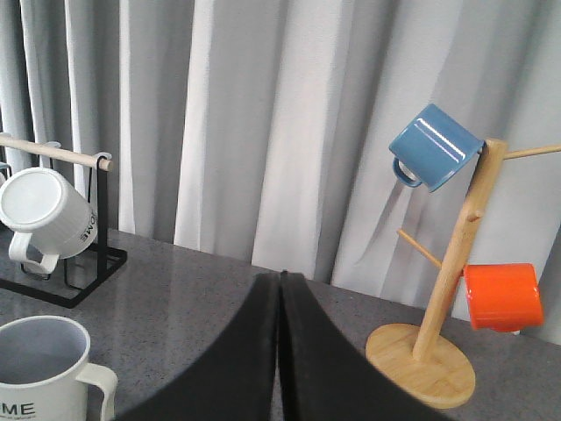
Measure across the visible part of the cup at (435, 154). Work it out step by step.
Physical size ≈ 6.5 cm
Opposite edges: (407, 126), (454, 173)
Apparent size = sqrt((454 - 407)^2 + (173 - 126)^2) = 66 px
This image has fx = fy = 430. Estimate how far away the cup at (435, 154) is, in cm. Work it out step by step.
Depth = focal length * physical size / apparent size = 430 * 6.5 / 66 = 42.3 cm
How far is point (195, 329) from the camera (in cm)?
53.8
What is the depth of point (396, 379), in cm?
49.6
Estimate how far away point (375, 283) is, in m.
0.66
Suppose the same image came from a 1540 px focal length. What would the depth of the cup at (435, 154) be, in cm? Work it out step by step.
Depth = focal length * physical size / apparent size = 1540 * 6.5 / 66 = 151.7 cm
